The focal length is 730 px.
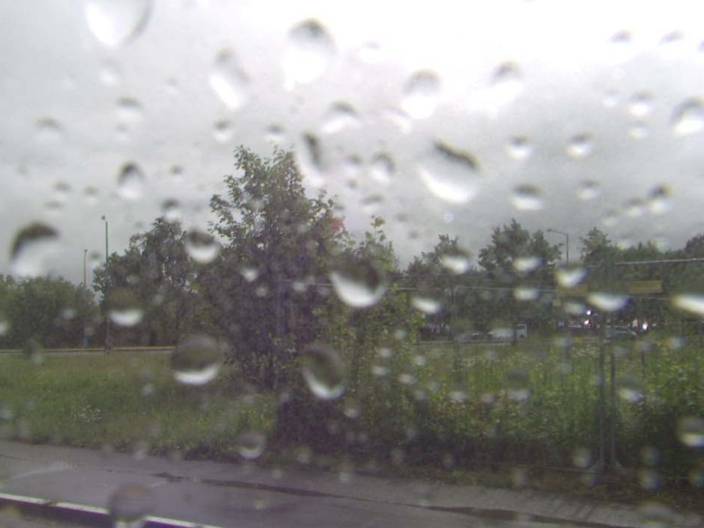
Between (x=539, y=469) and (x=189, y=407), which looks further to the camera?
(x=189, y=407)

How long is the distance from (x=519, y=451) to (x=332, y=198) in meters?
10.3

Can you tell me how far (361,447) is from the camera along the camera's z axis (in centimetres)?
807

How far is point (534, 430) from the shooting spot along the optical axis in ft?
24.4

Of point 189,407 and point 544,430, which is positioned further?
point 189,407

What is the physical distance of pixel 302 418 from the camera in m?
8.18

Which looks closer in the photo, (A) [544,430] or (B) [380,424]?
(A) [544,430]

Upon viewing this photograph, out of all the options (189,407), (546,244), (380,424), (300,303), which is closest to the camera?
(380,424)

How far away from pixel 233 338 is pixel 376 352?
639 cm

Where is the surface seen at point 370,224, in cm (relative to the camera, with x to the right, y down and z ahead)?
(19, -44, 872)

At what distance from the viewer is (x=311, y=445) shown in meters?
8.15

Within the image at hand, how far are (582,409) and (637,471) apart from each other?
2.48ft

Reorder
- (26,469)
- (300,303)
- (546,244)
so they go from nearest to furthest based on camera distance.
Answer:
(26,469) < (300,303) < (546,244)

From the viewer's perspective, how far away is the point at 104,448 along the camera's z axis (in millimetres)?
8709

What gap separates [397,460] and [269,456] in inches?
54.0

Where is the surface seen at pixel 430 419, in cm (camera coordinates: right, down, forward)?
(81, 157, 775)

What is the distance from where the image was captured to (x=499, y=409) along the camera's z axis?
767 cm

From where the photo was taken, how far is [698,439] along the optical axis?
22.0 ft

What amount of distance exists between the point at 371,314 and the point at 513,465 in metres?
2.36

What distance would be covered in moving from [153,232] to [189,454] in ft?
158

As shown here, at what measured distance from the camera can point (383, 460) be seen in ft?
25.2

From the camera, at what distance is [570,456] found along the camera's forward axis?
279 inches

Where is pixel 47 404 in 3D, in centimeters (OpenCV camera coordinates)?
(-511, 223, 1156)
